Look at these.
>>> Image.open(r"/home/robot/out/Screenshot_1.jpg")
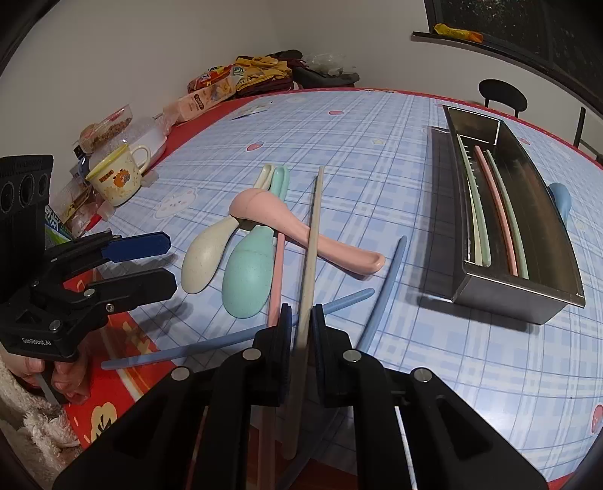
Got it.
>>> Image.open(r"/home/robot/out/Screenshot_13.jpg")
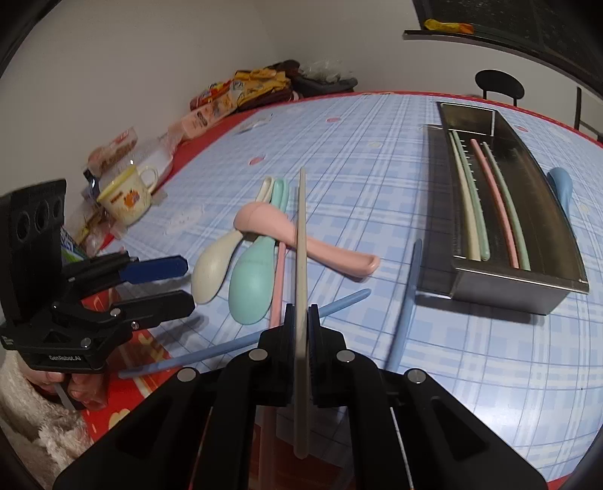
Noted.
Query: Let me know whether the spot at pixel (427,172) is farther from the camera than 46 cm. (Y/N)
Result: N
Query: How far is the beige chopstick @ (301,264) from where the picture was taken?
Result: roughly 15.0 cm
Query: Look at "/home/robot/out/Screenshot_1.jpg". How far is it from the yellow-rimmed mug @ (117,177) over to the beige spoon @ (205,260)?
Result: roughly 28.9 cm
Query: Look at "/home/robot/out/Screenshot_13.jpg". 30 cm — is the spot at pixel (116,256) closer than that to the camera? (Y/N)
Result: Y
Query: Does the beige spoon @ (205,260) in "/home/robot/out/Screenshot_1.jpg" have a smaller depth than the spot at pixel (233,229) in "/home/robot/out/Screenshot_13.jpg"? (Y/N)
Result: Y
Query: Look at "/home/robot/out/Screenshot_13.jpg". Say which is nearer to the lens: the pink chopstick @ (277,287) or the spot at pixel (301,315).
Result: the spot at pixel (301,315)
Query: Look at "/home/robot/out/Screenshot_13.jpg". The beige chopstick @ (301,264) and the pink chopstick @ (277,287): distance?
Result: roughly 2.3 cm
